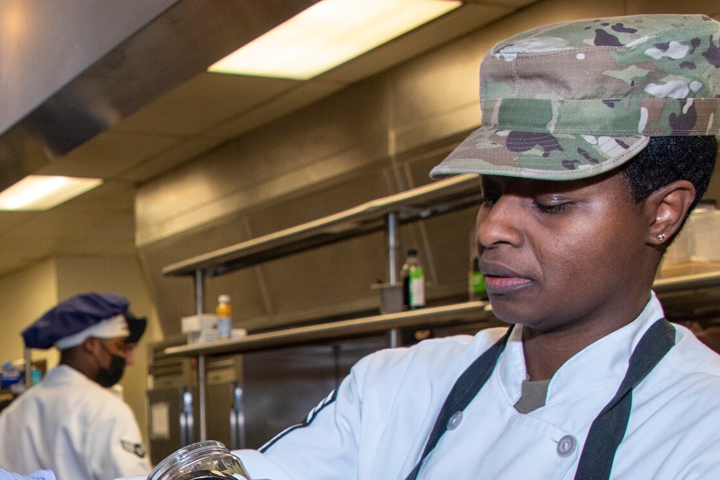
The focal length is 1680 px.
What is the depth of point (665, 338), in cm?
153.2
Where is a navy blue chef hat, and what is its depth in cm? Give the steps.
Location: (84, 322)
Edges: (20, 332), (146, 319)
Size in pixels = √((146 - 20)² + (332 - 319)²) = 127 px
True size ≈ 29.4 cm
Depth = focal length × true size / size in pixels = 1680 × 29.4 / 127 = 388.9 cm
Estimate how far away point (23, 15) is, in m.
2.518
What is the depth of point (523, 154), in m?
1.403
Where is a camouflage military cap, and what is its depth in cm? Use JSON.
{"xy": [593, 96], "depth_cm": 141.3}
